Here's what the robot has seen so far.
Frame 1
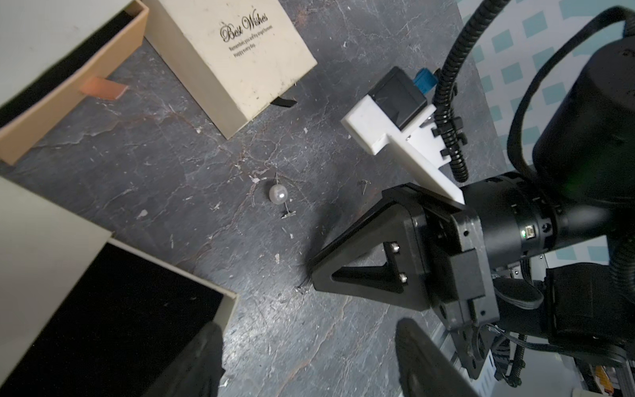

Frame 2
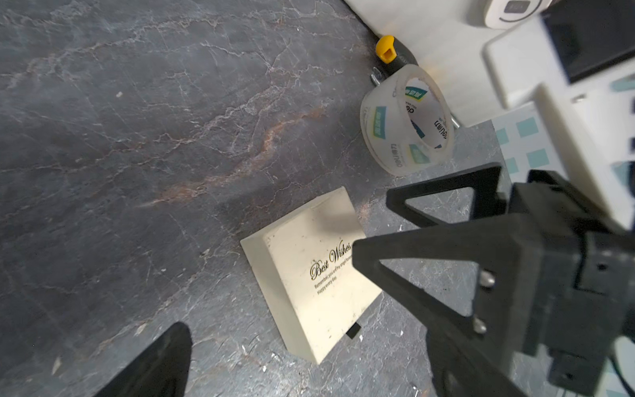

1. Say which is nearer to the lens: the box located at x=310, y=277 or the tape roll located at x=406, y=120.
box
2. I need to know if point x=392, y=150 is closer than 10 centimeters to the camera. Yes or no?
No.
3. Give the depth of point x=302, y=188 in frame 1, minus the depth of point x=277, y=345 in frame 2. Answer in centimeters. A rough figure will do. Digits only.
3
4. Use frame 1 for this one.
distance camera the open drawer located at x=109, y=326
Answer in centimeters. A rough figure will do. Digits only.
11
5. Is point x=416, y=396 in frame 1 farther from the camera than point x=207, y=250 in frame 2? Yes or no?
No.
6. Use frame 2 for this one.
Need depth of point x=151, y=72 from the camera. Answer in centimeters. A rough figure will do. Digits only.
17
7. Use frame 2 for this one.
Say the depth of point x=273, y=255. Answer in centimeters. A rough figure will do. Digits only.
15
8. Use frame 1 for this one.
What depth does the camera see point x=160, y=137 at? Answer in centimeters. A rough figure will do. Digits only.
15
